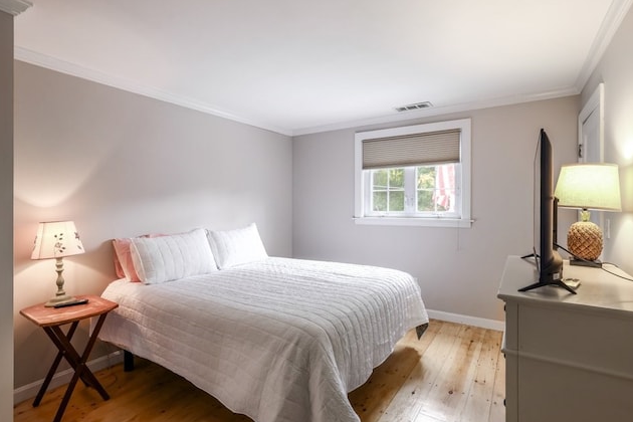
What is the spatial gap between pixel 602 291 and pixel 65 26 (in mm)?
3027

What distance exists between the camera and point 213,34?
6.65ft

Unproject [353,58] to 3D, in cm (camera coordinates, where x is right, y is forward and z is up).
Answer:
(27, 236, 112)

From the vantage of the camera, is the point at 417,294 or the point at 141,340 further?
the point at 417,294

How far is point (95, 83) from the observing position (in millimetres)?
2611

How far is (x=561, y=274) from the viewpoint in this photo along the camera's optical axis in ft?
4.41

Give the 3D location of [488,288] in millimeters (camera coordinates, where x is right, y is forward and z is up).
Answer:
(1800, 3352, -813)

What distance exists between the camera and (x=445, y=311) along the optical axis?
11.8 ft

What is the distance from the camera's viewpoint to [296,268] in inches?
121

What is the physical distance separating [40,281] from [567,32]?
3.91 meters

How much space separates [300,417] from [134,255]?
1.83 metres

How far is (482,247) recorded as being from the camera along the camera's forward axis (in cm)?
337

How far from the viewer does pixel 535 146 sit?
314 centimetres

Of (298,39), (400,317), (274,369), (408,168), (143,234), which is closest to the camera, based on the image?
(274,369)

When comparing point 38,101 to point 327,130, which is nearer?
point 38,101

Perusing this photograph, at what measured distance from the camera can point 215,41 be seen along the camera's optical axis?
6.94 feet

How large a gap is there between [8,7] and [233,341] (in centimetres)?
211

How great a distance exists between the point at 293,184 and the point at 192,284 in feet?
8.26

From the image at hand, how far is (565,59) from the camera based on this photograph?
7.87 feet

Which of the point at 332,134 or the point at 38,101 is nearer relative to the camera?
the point at 38,101

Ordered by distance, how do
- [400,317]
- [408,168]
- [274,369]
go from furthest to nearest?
[408,168]
[400,317]
[274,369]

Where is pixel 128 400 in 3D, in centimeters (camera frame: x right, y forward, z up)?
(-128, 218, -129)

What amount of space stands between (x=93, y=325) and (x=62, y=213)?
89 cm
